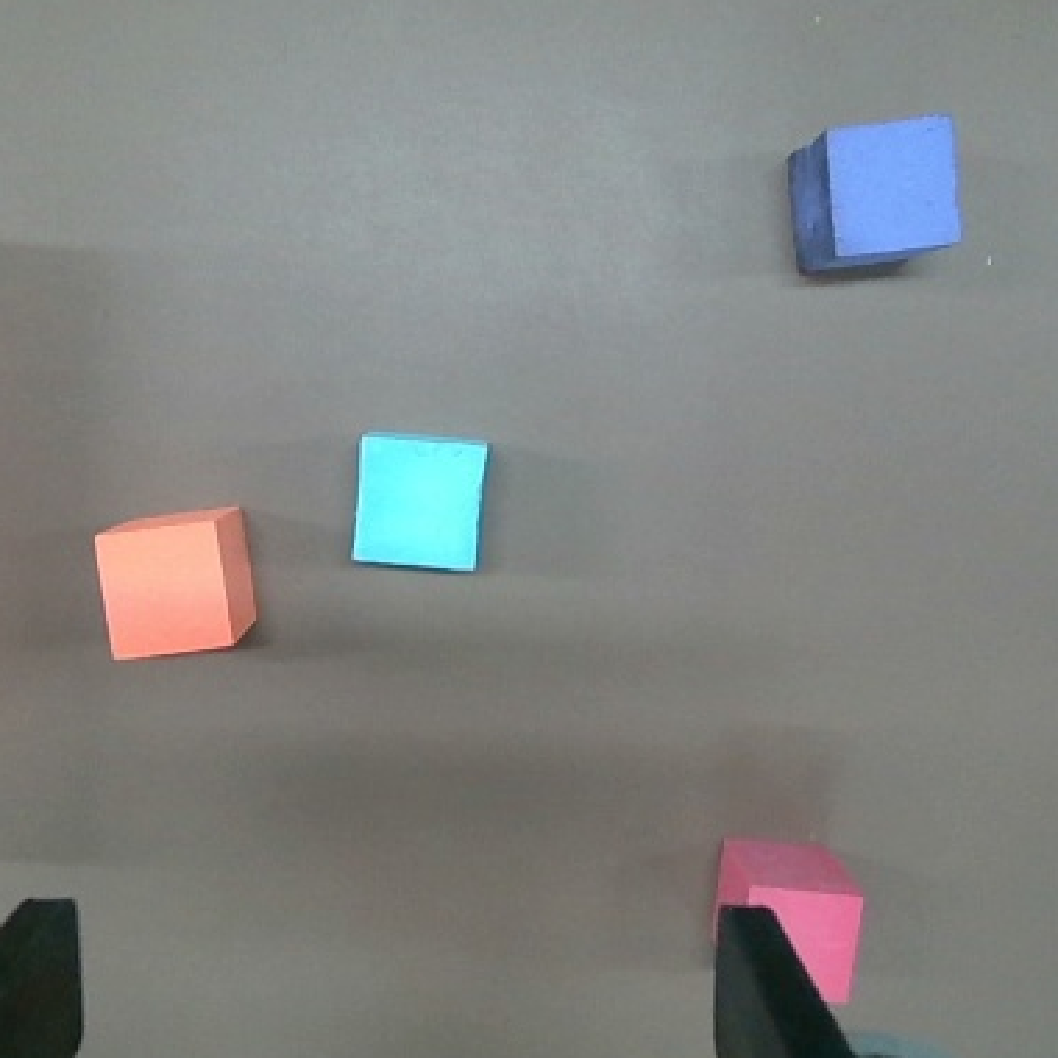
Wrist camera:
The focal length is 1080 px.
To sit in the horizontal centre of the image, should the block @ (174, 572) move right or left?
=> Right
Does the block @ (174, 572) exceed the width that fits between gripper fingers opened to 4 centimeters? True or false?
=> True
